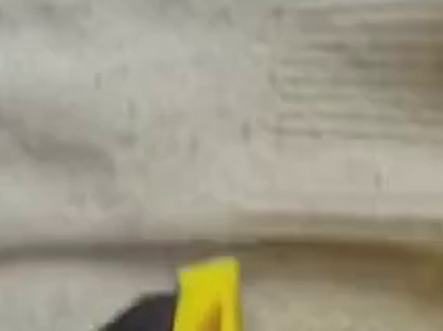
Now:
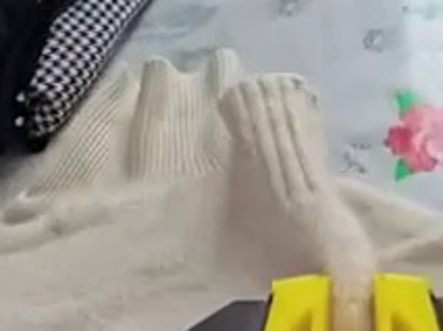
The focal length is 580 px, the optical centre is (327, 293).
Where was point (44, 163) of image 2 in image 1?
out of view
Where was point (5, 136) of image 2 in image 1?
out of view
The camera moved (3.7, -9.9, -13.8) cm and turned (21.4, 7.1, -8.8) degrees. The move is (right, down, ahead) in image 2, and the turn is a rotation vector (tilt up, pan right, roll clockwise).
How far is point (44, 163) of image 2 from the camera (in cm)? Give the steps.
Same point in image 1: out of view, so can't triangulate
Estimated depth ≈ 55.9 cm
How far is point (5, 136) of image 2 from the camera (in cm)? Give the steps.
Same point in image 1: out of view, so can't triangulate
Estimated depth ≈ 54.8 cm
